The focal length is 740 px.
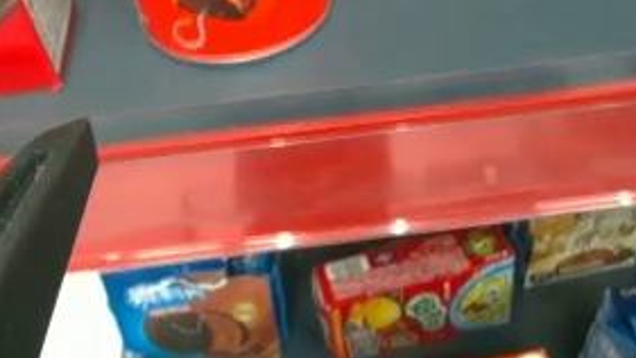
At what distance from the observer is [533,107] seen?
0.216m

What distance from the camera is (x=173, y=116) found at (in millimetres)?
222

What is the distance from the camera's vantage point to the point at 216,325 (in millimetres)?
578

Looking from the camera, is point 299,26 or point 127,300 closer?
point 299,26

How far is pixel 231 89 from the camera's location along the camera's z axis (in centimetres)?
22.4

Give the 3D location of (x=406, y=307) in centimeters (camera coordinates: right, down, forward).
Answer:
(6.7, 9.7, 55.9)

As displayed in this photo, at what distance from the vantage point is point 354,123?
0.214 meters

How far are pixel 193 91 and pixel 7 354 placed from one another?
140 mm

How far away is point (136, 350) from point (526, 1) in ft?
1.516

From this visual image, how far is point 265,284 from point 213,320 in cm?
5.8

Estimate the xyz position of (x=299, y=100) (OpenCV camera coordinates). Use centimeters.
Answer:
(-0.5, -2.3, 22.1)

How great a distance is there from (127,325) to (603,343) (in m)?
0.351

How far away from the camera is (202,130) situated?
0.224 meters

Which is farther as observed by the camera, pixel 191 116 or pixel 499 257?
pixel 499 257

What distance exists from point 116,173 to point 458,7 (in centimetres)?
12.0

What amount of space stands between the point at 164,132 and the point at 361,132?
0.060 metres

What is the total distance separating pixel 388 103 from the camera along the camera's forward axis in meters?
0.221

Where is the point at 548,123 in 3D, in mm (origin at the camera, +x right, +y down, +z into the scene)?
(68, -16, 217)

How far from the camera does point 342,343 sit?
1.890 ft

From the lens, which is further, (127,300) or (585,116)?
(127,300)

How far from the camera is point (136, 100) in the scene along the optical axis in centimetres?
22.6
